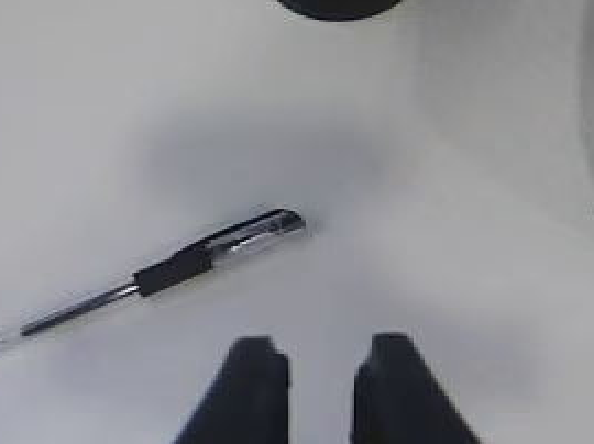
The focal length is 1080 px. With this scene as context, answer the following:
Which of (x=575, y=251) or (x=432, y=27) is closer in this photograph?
(x=575, y=251)

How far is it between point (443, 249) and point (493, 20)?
0.363ft

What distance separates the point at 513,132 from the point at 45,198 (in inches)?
7.57

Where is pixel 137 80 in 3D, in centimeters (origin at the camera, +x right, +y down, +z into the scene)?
(-6.8, -6.1, 46.1)

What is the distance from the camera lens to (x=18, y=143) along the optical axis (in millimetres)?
452

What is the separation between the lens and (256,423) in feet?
0.318

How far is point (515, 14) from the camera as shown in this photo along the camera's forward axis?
463 millimetres

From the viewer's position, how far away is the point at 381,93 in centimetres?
45.0

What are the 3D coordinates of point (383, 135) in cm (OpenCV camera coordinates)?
(3.6, -3.6, 44.2)

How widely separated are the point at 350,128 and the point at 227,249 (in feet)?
0.240

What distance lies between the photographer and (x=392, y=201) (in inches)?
16.87

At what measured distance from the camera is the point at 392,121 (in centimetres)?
44.4

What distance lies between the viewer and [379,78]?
17.86 inches

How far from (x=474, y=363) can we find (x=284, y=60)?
153mm

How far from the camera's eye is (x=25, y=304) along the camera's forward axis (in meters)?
0.421

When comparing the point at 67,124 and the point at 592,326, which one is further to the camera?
the point at 67,124

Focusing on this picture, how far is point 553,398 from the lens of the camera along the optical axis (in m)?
0.392

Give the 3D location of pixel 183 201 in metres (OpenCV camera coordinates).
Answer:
(-0.045, -0.009, 0.435)

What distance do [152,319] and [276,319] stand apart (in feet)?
0.154

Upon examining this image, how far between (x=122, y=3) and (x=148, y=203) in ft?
0.333
